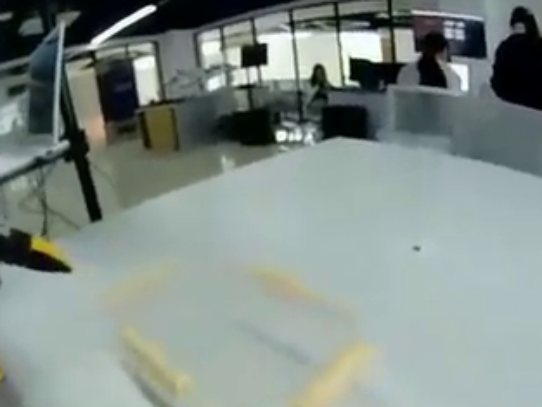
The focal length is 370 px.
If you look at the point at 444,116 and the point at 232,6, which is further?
the point at 232,6

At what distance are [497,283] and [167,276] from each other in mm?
394

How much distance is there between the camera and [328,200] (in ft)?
2.061

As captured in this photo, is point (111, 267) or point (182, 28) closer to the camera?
point (111, 267)

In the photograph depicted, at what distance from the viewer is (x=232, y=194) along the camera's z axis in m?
0.691

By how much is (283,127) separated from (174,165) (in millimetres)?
1680

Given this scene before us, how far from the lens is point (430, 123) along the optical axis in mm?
1660

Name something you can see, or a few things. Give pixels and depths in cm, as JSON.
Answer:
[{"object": "container", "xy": [234, 342], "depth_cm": 30.4}]

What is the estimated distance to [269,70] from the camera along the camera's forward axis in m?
5.495

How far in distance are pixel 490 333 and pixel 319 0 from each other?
5.771 metres

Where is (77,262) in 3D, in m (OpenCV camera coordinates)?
(-0.284, 0.078, 0.481)

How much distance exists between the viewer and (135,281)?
1.361 ft

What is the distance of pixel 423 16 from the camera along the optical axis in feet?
9.070

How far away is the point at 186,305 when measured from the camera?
1.182 feet

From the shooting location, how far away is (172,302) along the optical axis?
370 mm

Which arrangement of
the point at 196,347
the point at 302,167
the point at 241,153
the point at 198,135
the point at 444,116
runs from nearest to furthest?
the point at 196,347 → the point at 302,167 → the point at 444,116 → the point at 241,153 → the point at 198,135

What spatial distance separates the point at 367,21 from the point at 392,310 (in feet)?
18.392

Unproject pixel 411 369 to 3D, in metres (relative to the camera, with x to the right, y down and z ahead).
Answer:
(0.116, 0.126, 0.256)
